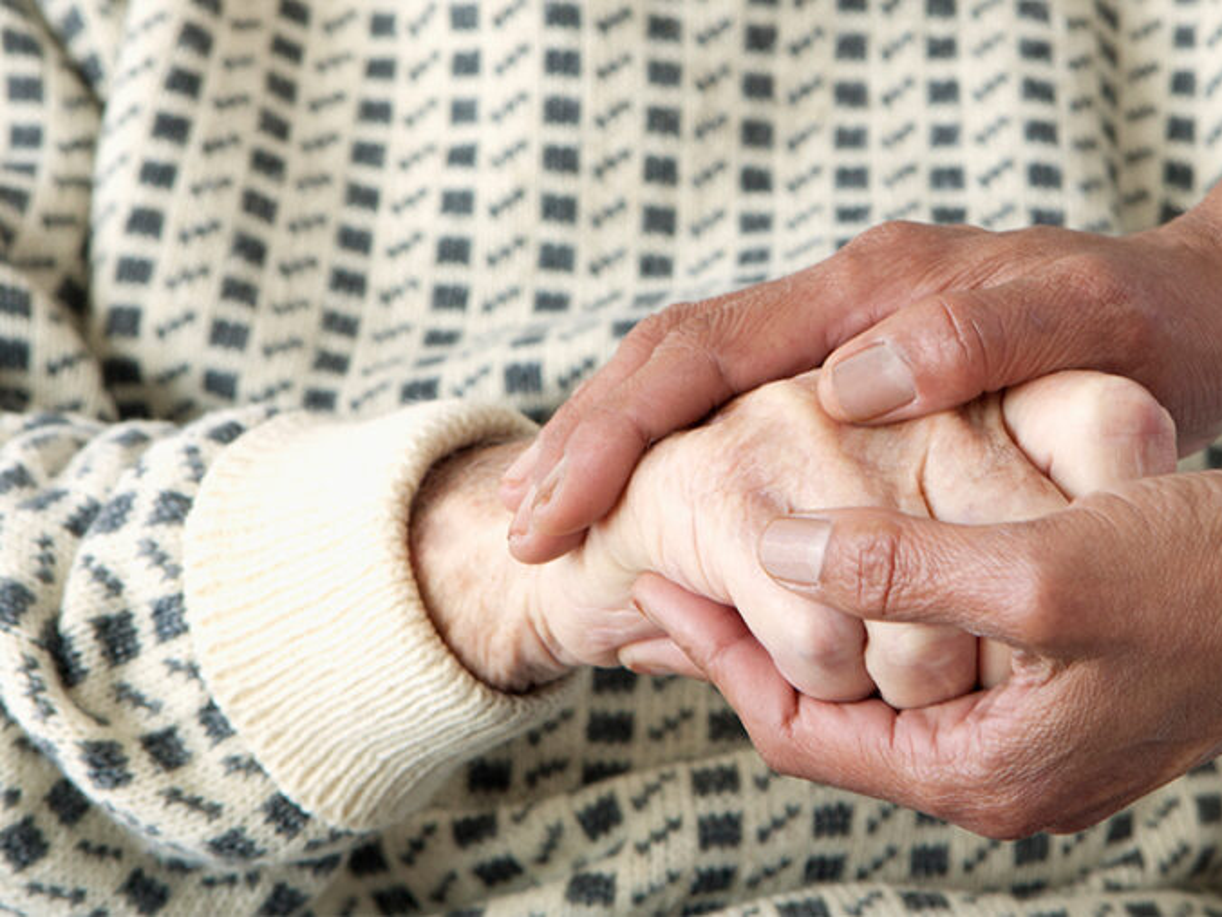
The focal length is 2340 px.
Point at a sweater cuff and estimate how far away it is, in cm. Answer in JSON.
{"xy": [340, 612], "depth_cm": 53.5}
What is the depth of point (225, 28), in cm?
65.6
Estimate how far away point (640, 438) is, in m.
0.512
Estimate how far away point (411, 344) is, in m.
0.652
